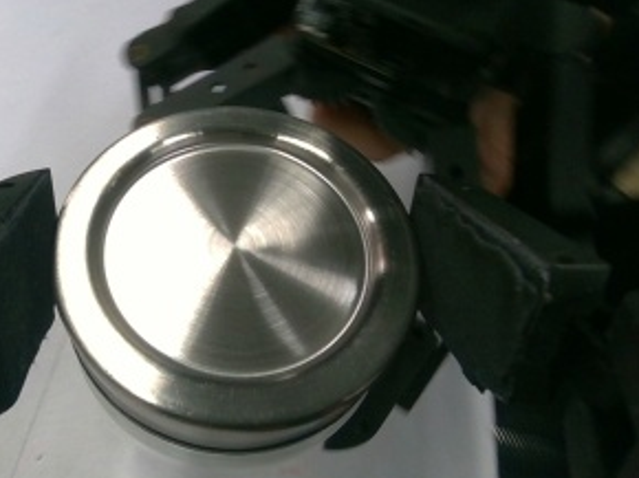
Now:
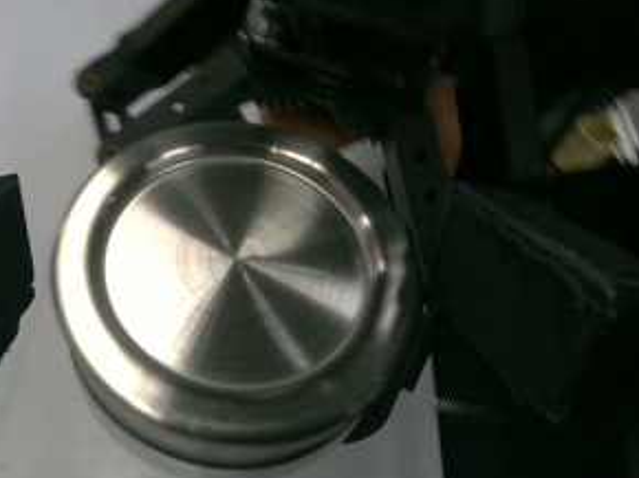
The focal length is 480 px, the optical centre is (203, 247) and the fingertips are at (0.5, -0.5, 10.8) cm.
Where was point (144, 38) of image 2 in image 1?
[195, 14]
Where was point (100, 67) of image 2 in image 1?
[150, 37]
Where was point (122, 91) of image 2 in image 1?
[170, 65]
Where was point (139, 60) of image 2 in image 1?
[189, 36]
